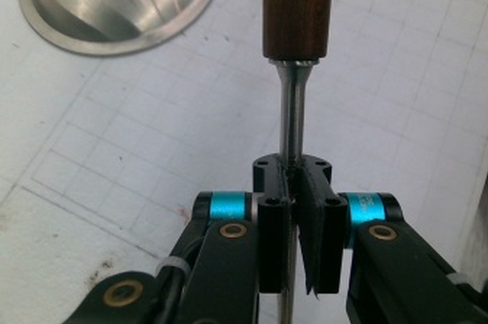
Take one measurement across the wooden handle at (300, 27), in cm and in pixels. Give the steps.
Real size ≈ 1.9 cm
Opposite edges: (262, 27), (327, 27)
Size in the image = 327 - 262 = 65 px
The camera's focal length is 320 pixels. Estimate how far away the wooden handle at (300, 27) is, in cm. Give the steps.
Distance from the camera = focal length * real size / size in the image = 320 * 1.9 / 65 = 9.4 cm
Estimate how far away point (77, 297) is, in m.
0.165
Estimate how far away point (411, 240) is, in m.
0.068
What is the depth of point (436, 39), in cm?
20.6
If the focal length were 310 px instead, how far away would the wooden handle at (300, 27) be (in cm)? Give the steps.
Distance from the camera = focal length * real size / size in the image = 310 * 1.9 / 65 = 9.1 cm
